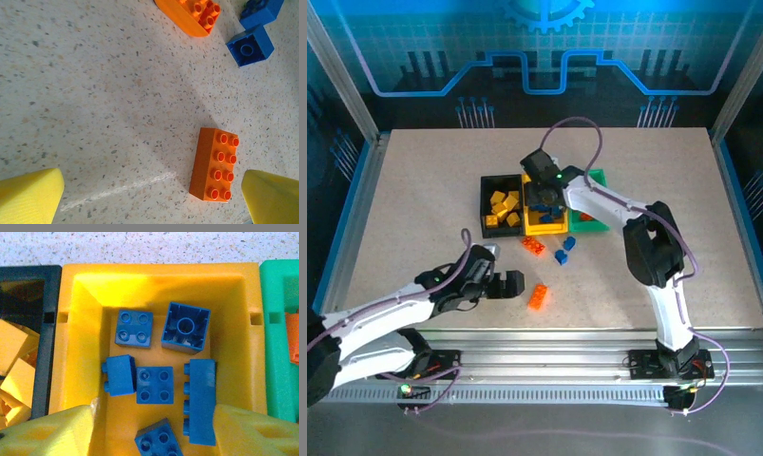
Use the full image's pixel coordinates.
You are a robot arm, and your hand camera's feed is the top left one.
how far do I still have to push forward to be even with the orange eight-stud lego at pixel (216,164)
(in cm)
5.6
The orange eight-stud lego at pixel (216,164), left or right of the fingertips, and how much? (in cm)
right: 5.8
